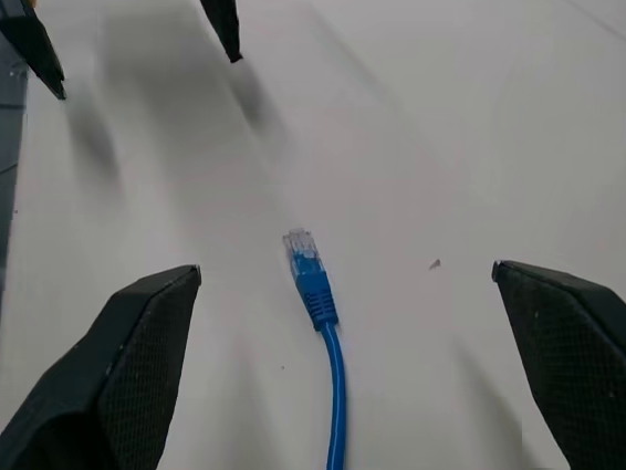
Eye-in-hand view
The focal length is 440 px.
The real-world distance between the spot at pixel (373,379) and the spot at pixel (265,146) is approximately 12.4 centimeters.
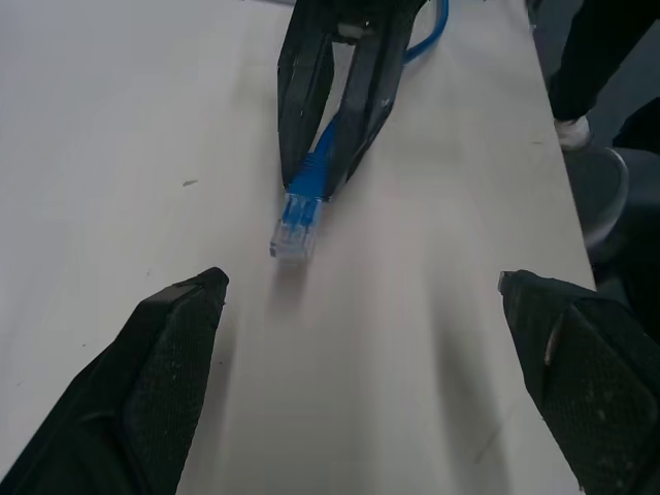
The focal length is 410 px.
The real-world distance between the spot at pixel (314,317) and the spot at pixel (533,176) is approximately 11.4 centimeters.
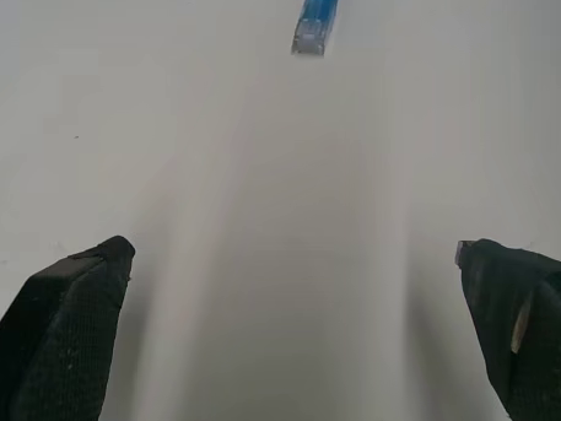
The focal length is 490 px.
The real-world distance between the spot at pixel (269,71) and the spot at pixel (352,108) is approximately 3.4 centimeters.
